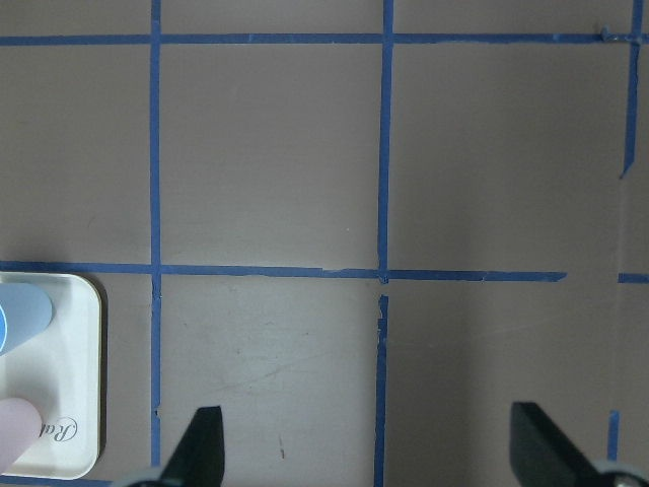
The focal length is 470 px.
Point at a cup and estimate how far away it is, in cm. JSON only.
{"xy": [25, 304], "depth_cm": 45.9}
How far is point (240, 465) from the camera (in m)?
0.505
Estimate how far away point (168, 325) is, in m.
0.500
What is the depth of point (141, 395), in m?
0.505
